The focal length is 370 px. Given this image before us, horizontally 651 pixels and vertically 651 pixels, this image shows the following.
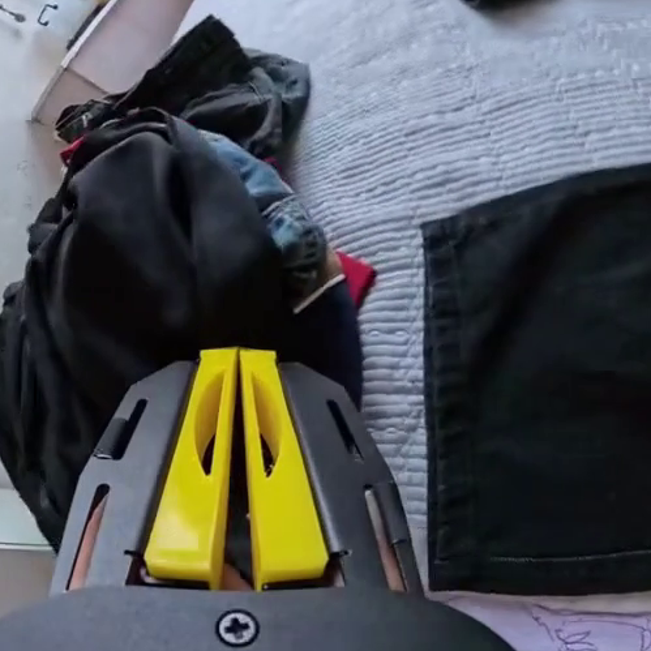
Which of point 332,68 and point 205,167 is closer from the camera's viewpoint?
point 205,167

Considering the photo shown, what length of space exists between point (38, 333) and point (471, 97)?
1.549ft

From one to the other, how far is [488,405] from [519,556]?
10.8cm

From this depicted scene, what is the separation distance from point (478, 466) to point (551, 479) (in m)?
0.053

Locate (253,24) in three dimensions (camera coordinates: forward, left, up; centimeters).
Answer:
(73.4, 13.9, 75.9)

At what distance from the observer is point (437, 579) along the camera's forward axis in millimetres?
229

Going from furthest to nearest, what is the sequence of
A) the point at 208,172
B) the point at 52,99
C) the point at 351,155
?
the point at 52,99, the point at 351,155, the point at 208,172

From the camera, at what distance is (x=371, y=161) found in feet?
1.278

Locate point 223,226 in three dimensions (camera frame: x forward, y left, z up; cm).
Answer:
(20.8, 5.9, 5.9)

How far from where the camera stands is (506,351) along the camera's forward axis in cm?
25.5

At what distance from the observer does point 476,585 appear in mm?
216

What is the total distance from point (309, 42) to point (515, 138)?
1.523ft

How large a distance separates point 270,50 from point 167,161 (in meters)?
0.616

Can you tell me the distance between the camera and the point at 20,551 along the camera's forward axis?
2.048 ft

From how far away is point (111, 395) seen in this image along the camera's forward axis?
0.211 metres

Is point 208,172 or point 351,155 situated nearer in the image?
point 208,172

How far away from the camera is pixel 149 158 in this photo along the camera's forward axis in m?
0.212

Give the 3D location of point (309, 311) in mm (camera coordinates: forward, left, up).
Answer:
(297, 12, 12)

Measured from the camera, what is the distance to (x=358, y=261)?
34.5 centimetres

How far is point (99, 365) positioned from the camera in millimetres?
209

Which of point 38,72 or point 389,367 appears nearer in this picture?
point 389,367

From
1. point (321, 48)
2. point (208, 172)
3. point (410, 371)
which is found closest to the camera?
point (208, 172)

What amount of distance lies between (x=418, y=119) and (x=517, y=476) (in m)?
0.356
